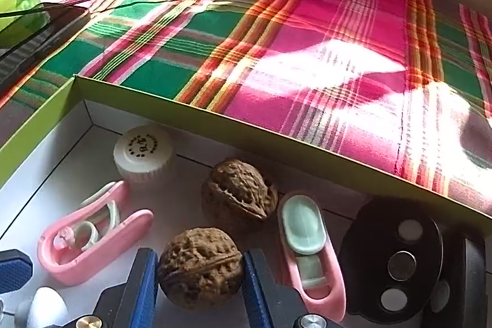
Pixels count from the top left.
Laying a cloth over one half of the frame, left or right, which half leaves the pink clip at <87, 238> covered?
left
Suppose the pin at <40, 309> gets packed so it sits right over the white cap at <144, 152>. In the photo, does the pin at <40, 309> move left or right?
right
Which side of the black disc at <393, 261> would I tap, left or right as seen in the image, to move it farther from the pink clip at <87, 238>?
left
From the camera's view, does putting your hand on the right side of the black disc at <393, 261> and pushing move the black disc at <393, 261> toward the pin at <40, 309>?
yes
